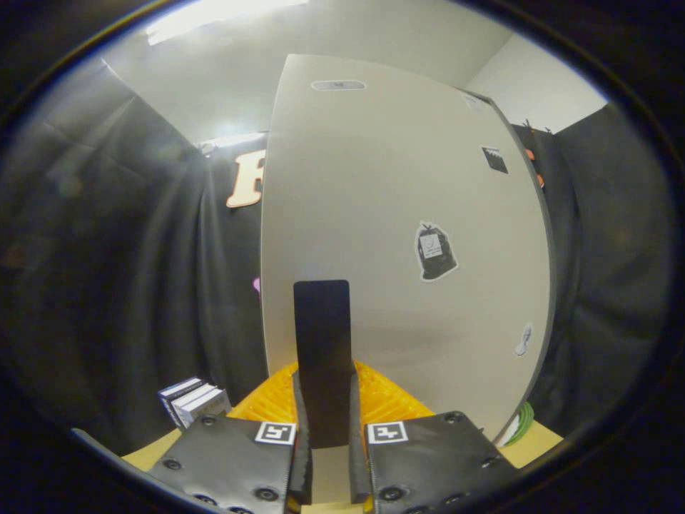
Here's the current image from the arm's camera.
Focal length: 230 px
Question: From the camera's viewpoint, is the spot at (155, 345) closer in than the spot at (207, 339)? Yes or no?
Answer: Yes

Question: how far away is the spot at (175, 310) from the camera in this shot
Answer: Measured from the camera, the spot at (175, 310) is 26.0 inches away.

Question: I'd like the distance from the camera to the spot at (200, 158).
Answer: The spot at (200, 158) sits 32.5 inches from the camera.

Question: How far does the spot at (188, 180) lie from the point of view of this shot?
Answer: The scene depth at the spot at (188, 180) is 29.9 inches.

Question: Checking: how far is the spot at (168, 344) from my camera right now?
Answer: The spot at (168, 344) has a depth from the camera of 23.1 inches.

Question: What's the depth to the spot at (201, 129)?
Answer: The spot at (201, 129) lies at roughly 68.4 inches from the camera.

